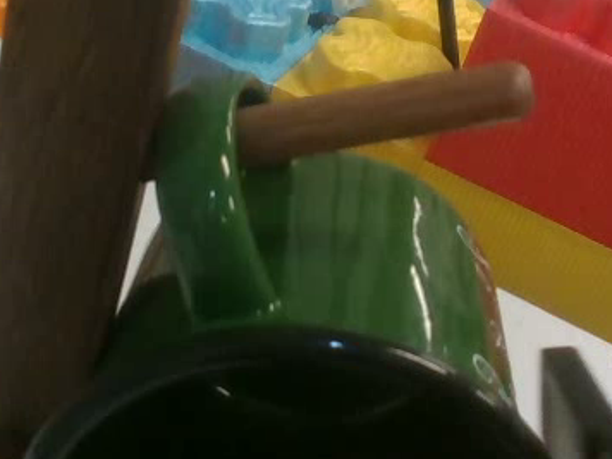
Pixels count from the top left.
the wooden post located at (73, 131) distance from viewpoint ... 15.7 cm
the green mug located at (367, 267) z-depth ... 17.1 cm
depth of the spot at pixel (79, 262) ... 17.3 cm
